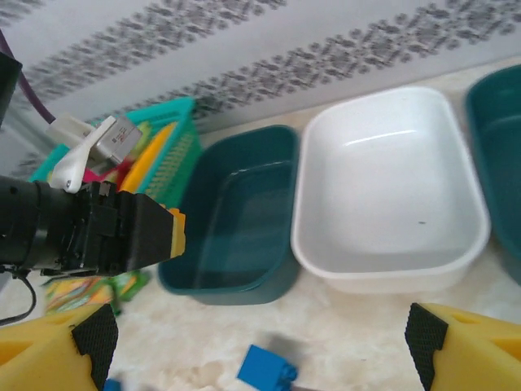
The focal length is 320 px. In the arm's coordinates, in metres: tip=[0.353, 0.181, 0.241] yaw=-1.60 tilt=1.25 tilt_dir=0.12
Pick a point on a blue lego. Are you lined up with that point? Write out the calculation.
Blue lego: pixel (264, 370)
Going straight down, the gripper lands: below the picture
Gap right in the picture ≈ -0.088 m
Gap up in the picture ≈ 0.047 m
Picture right, in the arm's axes = (cos(yaw), sin(yaw)) = (cos(-1.60), sin(-1.60)) = (-0.029, -1.000)
Picture up, in the arm's axes = (-sin(yaw), cos(yaw)) = (1.000, -0.029)
Move = gap right * picture right + gap up * picture up = -0.088 * (-0.029, -1.000) + 0.047 * (1.000, -0.029) = (0.050, 0.087) m
New position = tip + move = (0.353, 0.181) + (0.050, 0.087) = (0.403, 0.268) m
Distance to move = sqrt(0.050^2 + 0.087^2) = 0.100 m
Lined up (within 0.02 m)? 0.100 >= 0.02, so no
